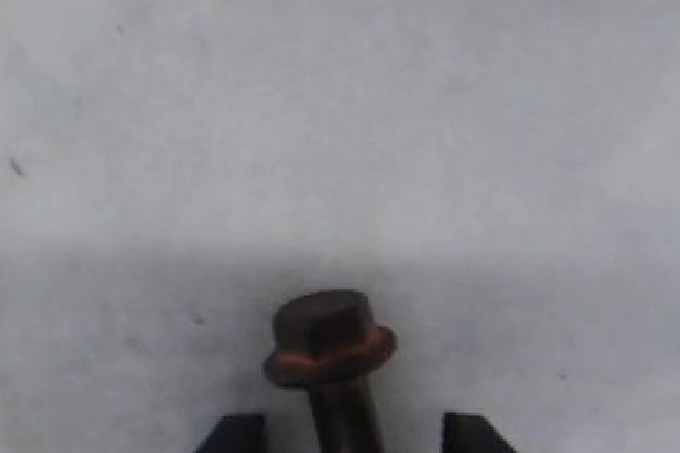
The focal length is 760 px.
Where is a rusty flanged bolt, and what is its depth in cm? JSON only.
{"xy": [332, 341], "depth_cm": 11.0}
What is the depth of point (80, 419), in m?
0.114
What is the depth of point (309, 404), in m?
0.124
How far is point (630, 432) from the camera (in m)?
0.141
